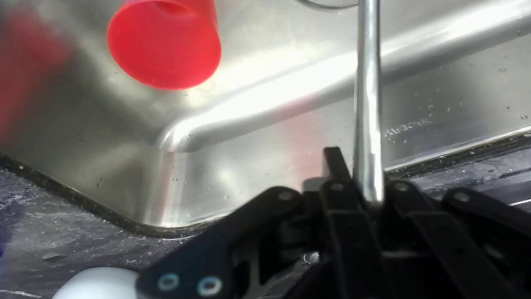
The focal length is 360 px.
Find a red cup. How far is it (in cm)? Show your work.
Position in the image: (163, 38)
Edge pixels: (116, 62), (214, 6)
Apparent size = sqrt((214 - 116)**2 + (62 - 6)**2) = 113 px
Real size ~ 8.0 cm
Distance = focal length * real size / apparent size = 360 * 8.0 / 113 = 25.5 cm
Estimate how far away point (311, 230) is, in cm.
12.4
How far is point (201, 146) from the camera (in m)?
0.42
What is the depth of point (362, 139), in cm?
13.5
